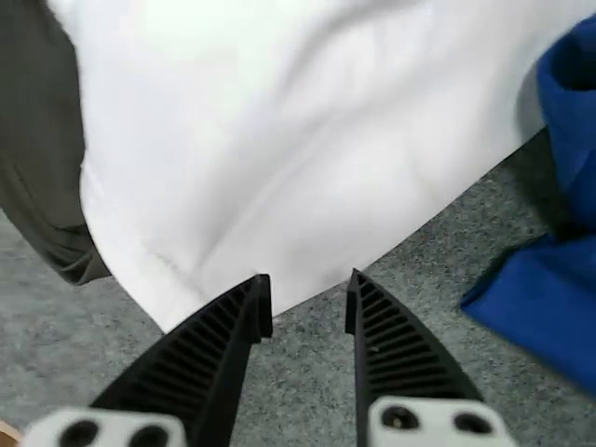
[INFO] viewer distance to the spot at pixel column 225, row 372: 9.5cm
[INFO] viewer distance to the spot at pixel column 376, row 366: 9.0cm
[INFO] viewer distance to the spot at pixel column 421, row 236: 16.3cm
[INFO] viewer distance to the spot at pixel column 519, row 342: 18.3cm
[INFO] viewer distance to the spot at pixel column 451, row 68: 12.5cm
[INFO] viewer distance to the spot at pixel column 212, row 390: 8.5cm
